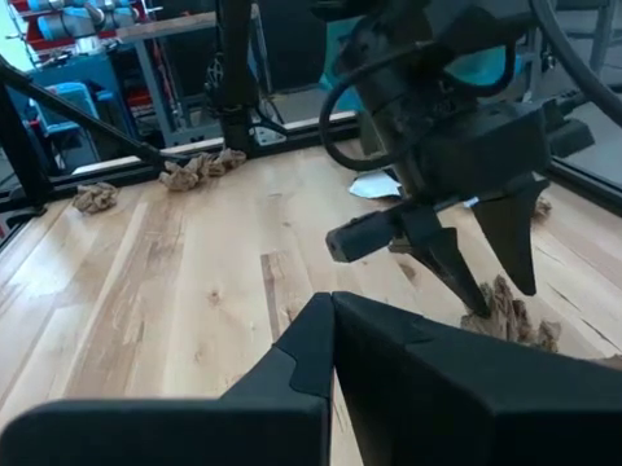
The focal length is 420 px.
What's the depth of the surface at (233, 193) in this frame?
[A] 0.350 meters
[B] 1.981 meters
[C] 0.624 meters
[D] 1.112 meters
-> [C] 0.624 meters
What depth would a depth sensor at the camera report for the surface at (152, 58)?
[A] 2.588 meters
[B] 7.843 meters
[C] 4.505 meters
[D] 1.486 meters
-> [A] 2.588 meters
The surface at (502, 20) — depth?
[A] 0.095 meters
[B] 0.210 meters
[C] 0.141 meters
[D] 0.064 meters
-> [B] 0.210 meters
